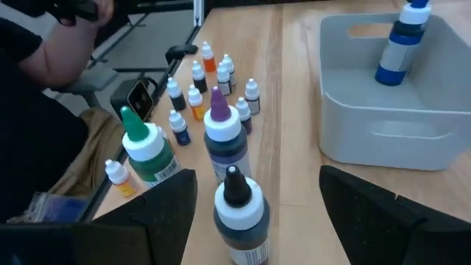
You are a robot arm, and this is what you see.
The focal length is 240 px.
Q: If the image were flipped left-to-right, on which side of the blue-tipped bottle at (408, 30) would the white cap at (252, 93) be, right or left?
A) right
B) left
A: A)
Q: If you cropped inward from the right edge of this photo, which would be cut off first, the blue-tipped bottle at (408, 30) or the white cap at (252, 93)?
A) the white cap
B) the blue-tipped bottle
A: B)
